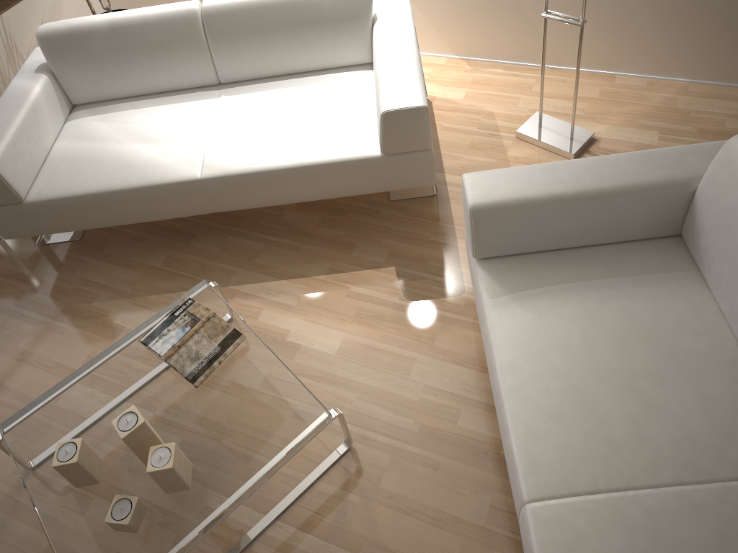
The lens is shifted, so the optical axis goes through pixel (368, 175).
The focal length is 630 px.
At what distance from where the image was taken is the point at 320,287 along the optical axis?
2.39m

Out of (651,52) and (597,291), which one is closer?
(597,291)

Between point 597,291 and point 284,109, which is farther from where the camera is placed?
point 284,109

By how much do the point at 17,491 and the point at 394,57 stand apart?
1928 mm

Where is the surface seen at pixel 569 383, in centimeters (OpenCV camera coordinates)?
(50, 51, 156)

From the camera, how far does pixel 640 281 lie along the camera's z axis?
1746 millimetres

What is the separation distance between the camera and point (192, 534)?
61.7 inches

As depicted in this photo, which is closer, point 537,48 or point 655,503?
point 655,503

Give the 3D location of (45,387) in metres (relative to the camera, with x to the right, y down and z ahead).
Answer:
(-1.15, 0.75, 2.24)

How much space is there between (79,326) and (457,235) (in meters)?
1.50

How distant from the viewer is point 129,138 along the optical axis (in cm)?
259

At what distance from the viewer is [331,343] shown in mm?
2209

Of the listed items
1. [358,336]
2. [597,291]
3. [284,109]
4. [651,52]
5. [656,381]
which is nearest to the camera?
[656,381]

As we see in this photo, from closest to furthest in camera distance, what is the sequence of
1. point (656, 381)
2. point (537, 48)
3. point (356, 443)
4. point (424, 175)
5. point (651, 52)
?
point (656, 381)
point (356, 443)
point (424, 175)
point (651, 52)
point (537, 48)

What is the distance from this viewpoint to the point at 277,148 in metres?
2.42

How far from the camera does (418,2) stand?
3.27 meters

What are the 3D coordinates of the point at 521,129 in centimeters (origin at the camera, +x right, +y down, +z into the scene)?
(69, -21, 285)

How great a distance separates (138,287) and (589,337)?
174cm

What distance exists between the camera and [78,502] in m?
1.67

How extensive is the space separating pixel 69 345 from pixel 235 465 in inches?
40.7

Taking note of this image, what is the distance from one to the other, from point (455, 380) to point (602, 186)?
2.56 ft

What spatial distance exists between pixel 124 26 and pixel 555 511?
238 centimetres

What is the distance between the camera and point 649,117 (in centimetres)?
284
